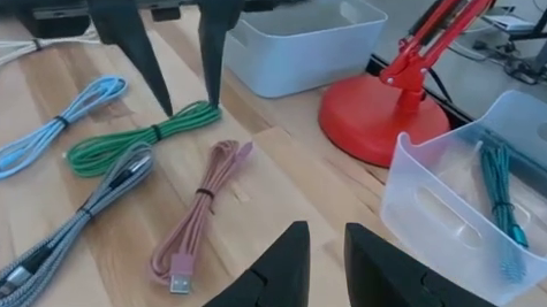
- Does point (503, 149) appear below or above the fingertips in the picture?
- Point (503, 149) appears above the fingertips in the picture.
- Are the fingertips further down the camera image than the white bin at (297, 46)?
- Yes.
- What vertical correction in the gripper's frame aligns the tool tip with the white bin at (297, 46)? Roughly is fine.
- The gripper should go 4 cm up.
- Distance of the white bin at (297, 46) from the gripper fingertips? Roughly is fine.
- I'd put it at 33 cm.
